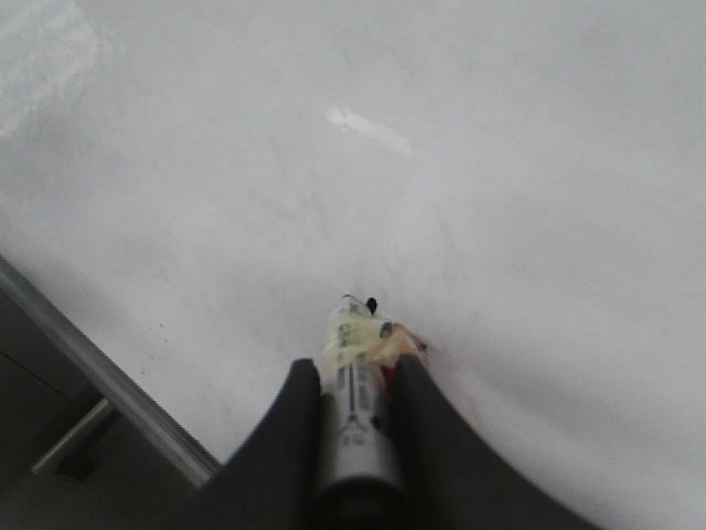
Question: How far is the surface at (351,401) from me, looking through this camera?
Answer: Close to 10.1 cm.

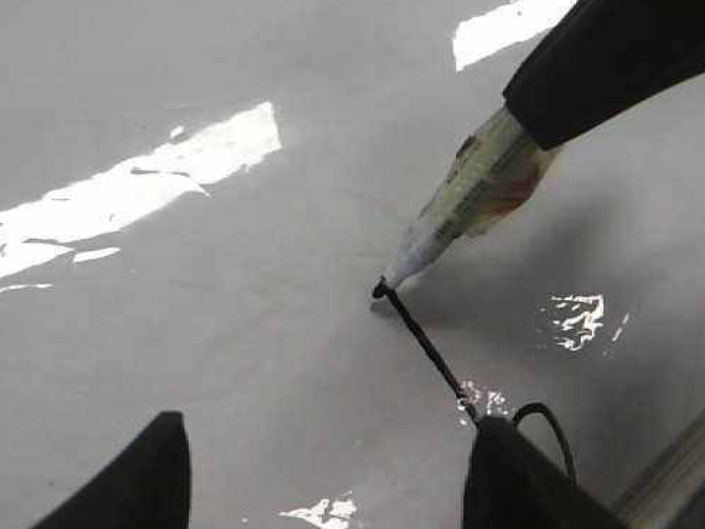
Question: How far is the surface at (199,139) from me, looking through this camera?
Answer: Close to 27.1 cm.

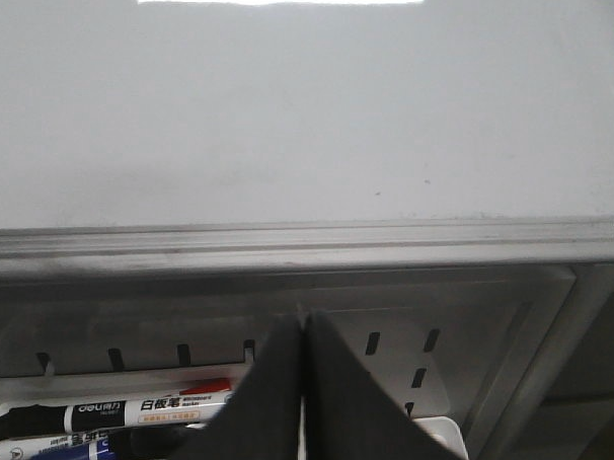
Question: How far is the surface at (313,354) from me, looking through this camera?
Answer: Close to 9.3 cm.

